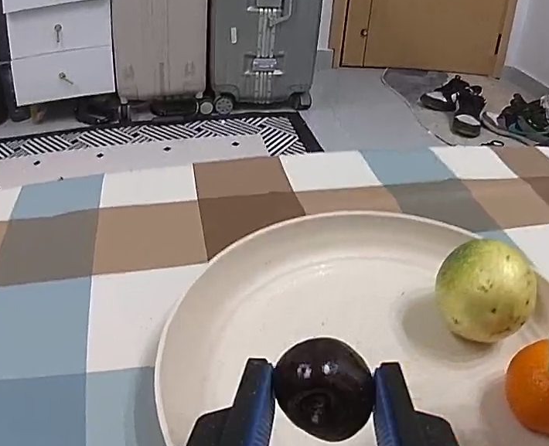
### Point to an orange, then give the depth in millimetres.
(537, 398), 189 mm

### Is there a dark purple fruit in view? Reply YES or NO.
YES

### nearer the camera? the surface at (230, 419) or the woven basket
No woven basket in view

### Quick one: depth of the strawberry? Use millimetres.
No strawberry in this image

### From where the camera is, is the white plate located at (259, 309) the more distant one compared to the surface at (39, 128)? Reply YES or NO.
NO

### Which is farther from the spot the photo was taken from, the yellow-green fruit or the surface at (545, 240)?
The surface at (545, 240)

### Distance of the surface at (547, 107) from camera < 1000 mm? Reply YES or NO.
NO

